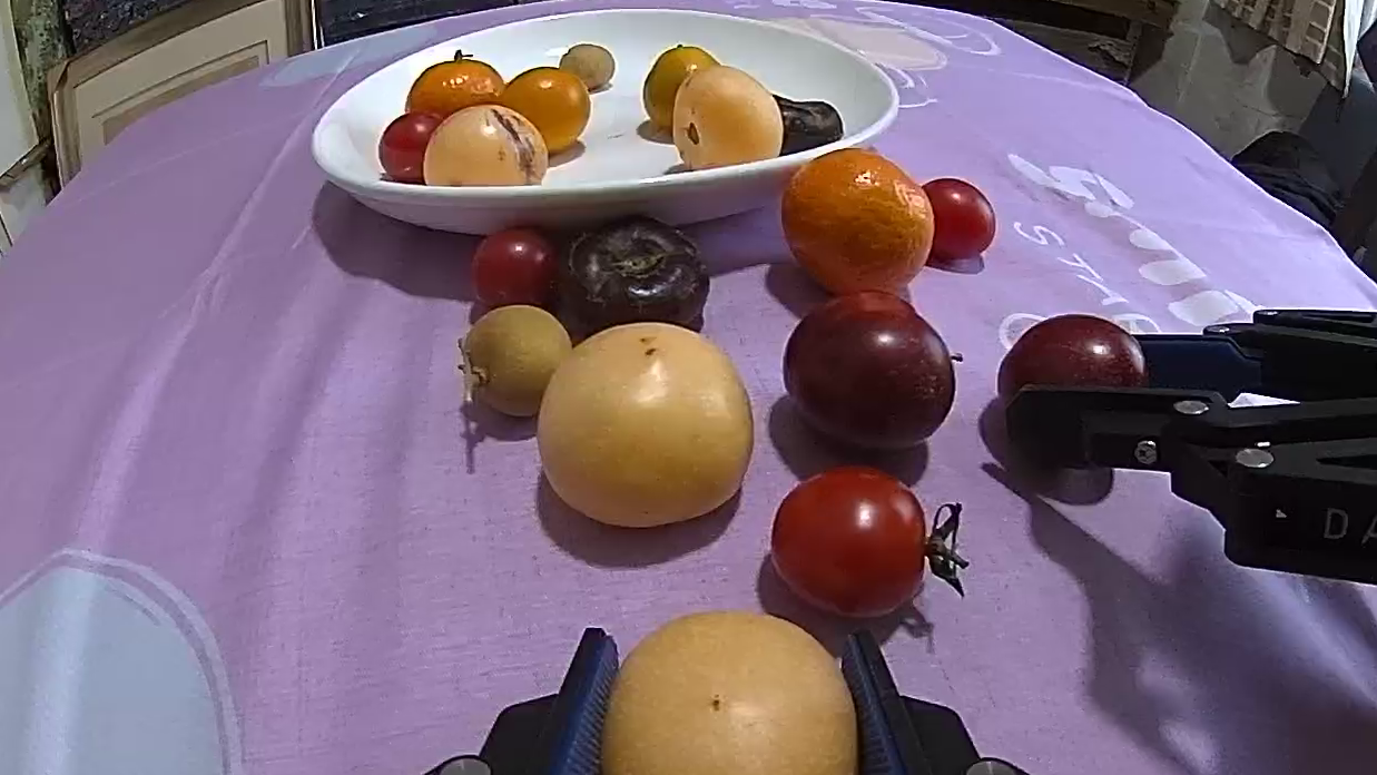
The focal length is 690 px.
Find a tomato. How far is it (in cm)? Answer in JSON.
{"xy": [848, 540], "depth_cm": 12.4}
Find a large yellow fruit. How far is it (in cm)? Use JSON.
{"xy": [646, 425], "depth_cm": 12.9}
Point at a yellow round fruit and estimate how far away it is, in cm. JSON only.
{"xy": [729, 741], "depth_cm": 9.4}
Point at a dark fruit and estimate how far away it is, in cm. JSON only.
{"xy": [635, 273], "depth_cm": 18.1}
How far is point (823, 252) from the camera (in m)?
0.19
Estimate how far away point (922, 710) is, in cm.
9.3
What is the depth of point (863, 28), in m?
0.50
